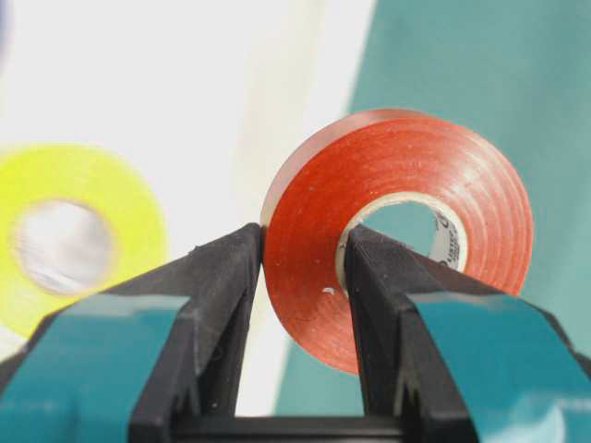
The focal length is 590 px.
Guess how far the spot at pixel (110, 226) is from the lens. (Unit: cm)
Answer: 21.5 centimetres, roughly.
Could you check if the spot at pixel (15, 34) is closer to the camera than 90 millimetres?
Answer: No.
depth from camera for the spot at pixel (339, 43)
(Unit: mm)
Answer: Its depth is about 196 millimetres.
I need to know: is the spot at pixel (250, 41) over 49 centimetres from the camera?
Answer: No.
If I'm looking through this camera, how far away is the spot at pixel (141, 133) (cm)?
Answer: About 23.0 centimetres.
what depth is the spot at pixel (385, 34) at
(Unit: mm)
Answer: I'd estimate 239 millimetres.
